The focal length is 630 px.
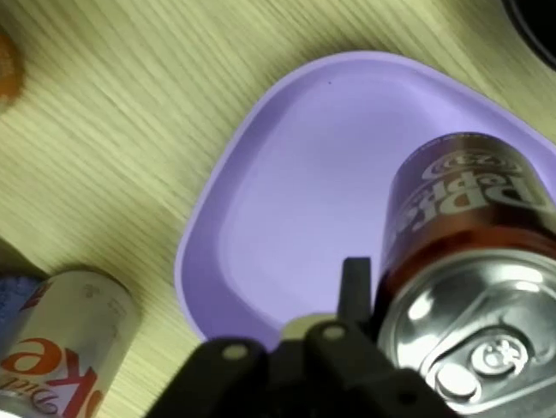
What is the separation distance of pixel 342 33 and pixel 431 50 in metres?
0.04

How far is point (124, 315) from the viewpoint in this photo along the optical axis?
1.099ft

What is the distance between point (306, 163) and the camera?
305 millimetres

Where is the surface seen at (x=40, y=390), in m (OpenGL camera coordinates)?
(-0.095, -0.074, -0.269)

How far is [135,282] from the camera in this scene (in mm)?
347

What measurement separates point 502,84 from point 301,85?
93mm

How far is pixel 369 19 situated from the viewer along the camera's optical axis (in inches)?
10.91

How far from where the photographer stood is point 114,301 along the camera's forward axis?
1.089ft

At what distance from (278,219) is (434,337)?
0.19m

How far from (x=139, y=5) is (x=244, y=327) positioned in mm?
163

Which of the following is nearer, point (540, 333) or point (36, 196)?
point (540, 333)

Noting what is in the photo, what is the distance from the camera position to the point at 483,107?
0.27 m

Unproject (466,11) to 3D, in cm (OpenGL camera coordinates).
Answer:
(8.3, 8.7, -27.0)

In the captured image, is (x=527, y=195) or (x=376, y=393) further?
(x=527, y=195)

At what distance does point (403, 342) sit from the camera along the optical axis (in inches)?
5.34

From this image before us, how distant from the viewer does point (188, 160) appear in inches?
12.42

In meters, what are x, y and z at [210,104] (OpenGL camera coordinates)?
(-0.031, 0.049, -0.303)

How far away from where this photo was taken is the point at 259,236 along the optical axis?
323mm

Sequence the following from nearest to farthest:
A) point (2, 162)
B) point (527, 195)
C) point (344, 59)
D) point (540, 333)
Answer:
point (540, 333), point (527, 195), point (344, 59), point (2, 162)

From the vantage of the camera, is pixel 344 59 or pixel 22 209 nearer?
pixel 344 59

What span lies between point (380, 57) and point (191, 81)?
89 mm

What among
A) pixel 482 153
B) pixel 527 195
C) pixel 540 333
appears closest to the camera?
pixel 540 333

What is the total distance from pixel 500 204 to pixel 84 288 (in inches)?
9.30
